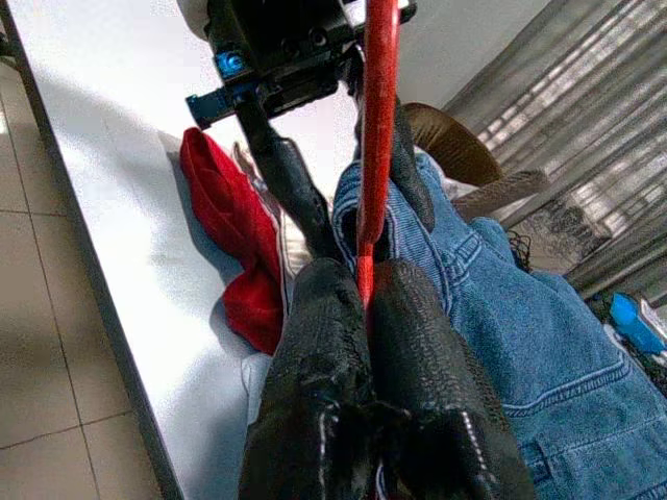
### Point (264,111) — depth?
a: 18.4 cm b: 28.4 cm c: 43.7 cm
a

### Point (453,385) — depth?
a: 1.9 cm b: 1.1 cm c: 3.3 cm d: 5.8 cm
d

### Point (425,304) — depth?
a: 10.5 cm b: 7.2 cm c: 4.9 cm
b

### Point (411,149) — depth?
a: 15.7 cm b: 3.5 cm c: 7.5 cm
a

